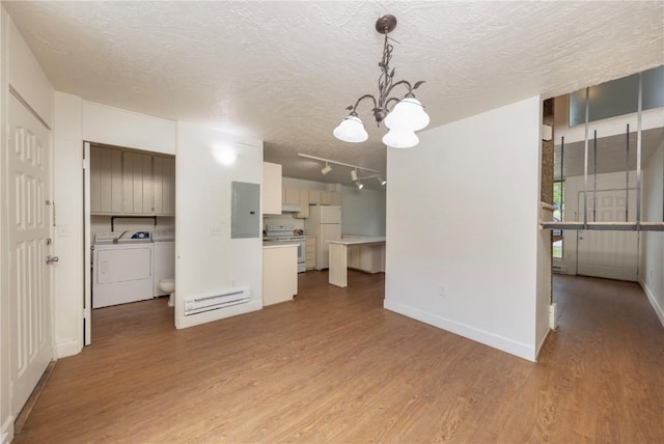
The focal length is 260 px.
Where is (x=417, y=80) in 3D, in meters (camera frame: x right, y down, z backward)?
(0.70, -1.15, -2.08)

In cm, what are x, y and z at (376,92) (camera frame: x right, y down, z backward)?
(39, -114, -226)

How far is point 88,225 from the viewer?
101 inches

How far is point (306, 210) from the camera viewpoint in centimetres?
646

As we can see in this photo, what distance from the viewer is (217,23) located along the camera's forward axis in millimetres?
1480

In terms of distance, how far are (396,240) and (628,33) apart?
103 inches

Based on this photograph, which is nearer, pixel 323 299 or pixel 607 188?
pixel 323 299

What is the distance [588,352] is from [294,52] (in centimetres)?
375

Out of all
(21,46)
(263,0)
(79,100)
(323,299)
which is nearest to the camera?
(263,0)

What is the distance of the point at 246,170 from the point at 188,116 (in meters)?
0.95

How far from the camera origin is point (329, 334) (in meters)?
2.88

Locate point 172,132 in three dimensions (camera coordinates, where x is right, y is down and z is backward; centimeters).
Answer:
(-189, -106, -303)

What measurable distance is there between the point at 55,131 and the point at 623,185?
9.15 m

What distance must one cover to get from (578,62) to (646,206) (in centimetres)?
494

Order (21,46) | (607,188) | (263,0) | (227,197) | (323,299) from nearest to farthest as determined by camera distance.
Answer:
(263,0) → (21,46) → (227,197) → (323,299) → (607,188)

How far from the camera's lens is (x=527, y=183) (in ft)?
7.89

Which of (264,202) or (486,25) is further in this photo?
(264,202)

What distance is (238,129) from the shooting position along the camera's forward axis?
10.8 ft

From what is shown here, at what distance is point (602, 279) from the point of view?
18.1ft

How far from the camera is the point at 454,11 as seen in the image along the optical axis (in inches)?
54.5

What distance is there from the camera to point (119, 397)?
1.84m

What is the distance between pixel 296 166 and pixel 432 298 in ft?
12.0

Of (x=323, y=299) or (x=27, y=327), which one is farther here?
(x=323, y=299)
